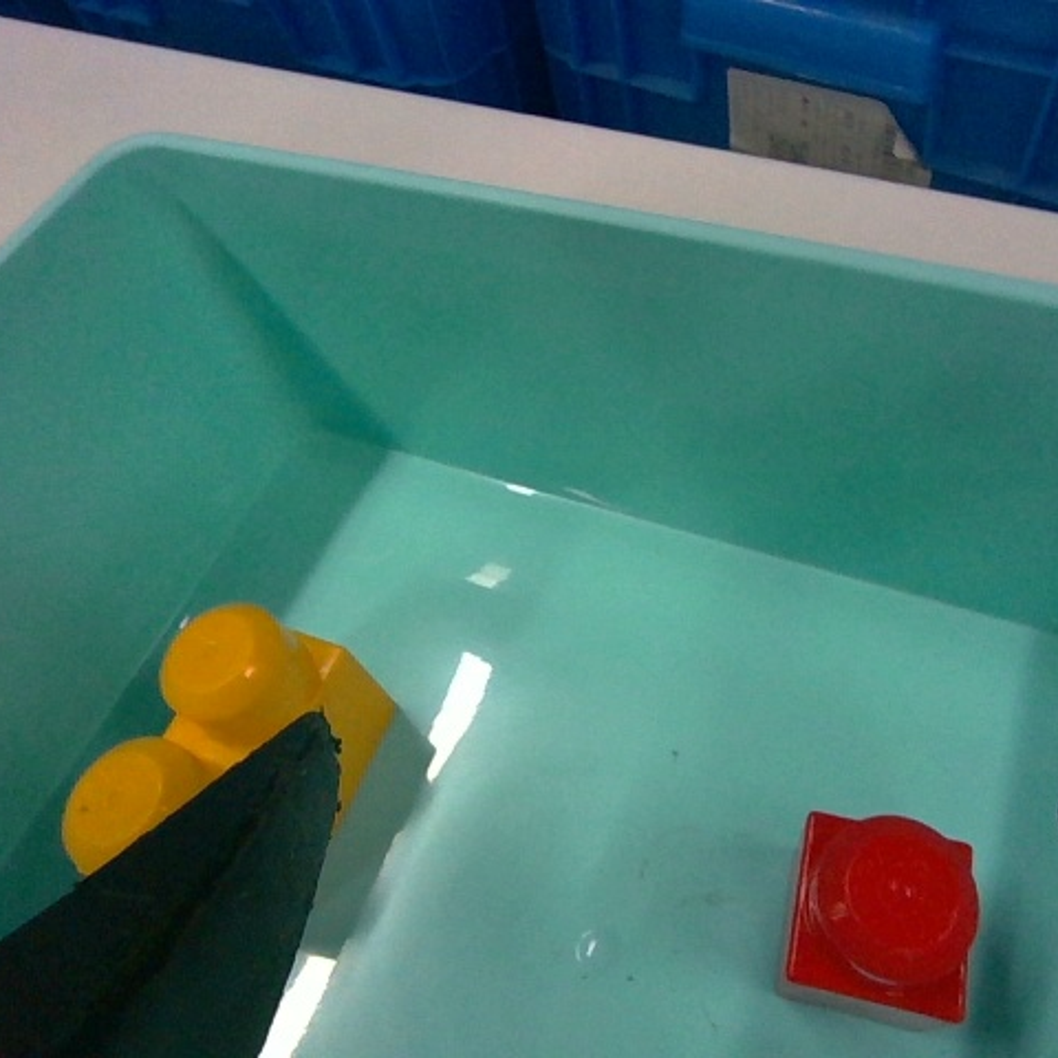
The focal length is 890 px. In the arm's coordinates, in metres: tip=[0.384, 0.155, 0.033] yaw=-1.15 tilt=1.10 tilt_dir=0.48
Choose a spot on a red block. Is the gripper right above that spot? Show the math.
Red block: at (887, 913)
Going straight down, the gripper lands at: (716, 933)
Error right in the image ≈ 0.029 m
Error up in the image ≈ -0.006 m, after correcting for the viewing angle (in raw pixels, the point is above the landing spot)
Image right, in the arm's axes = (cos(yaw), sin(yaw)) = (cos(-1.15), sin(-1.15)) = (0.408, -0.913)
Image up, in the arm's axes = (-sin(yaw), cos(yaw)) = (0.913, 0.408)
Move = error right × image right + error up × image up = 0.029 × (0.408, -0.913) + (-0.006) × (0.913, 0.408) = (0.006, -0.029) m
Target = tip + move = (0.384, 0.155) + (0.006, -0.029) = (0.390, 0.126) m
Length of the move = √(0.006² + (-0.029)²) = 0.030 m
Lined up (within 0.02 m)? 0.030 ≥ 0.02, so no
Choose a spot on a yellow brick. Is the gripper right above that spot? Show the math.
Yellow brick: at (234, 715)
Going straight down, the gripper lands at: (716, 933)
Error right in the image ≈ -0.095 m
Error up in the image ≈ 0.033 m
Image right, in the arm's axes = (cos(yaw), sin(yaw)) = (cos(-1.15), sin(-1.15)) = (0.408, -0.913)
Image up, in the arm's axes = (-sin(yaw), cos(yaw)) = (0.913, 0.408)
Move = error right × image right + error up × image up = -0.095 × (0.408, -0.913) + 0.033 × (0.913, 0.408) = (-0.009, 0.100) m
Target = tip + move = (0.384, 0.155) + (-0.009, 0.100) = (0.375, 0.255) m
Length of the move = √((-0.009)² + 0.100²) = 0.100 m
Lined up (within 0.02 m)? 0.100 ≥ 0.02, so no
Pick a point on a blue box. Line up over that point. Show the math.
Blue box: at (629, 331)
Going straight down, the gripper lands at: (716, 933)
Error right in the image ≈ -0.012 m
Error up in the image ≈ 0.110 m
Image right, in the arm's axes = (cos(yaw), sin(yaw)) = (cos(-1.15), sin(-1.15)) = (0.408, -0.913)
Image up, in the arm's axes = (-sin(yaw), cos(yaw)) = (0.913, 0.408)
Move = error right × image right + error up × image up = -0.012 × (0.408, -0.913) + 0.110 × (0.913, 0.408) = (0.096, 0.056) m
Target = tip + move = (0.384, 0.155) + (0.096, 0.056) = (0.480, 0.211) m
Length of the move = √(0.096² + 0.056²) = 0.111 m
Lined up to begin with (within 0.02 m)? 0.111 ≥ 0.02, so no
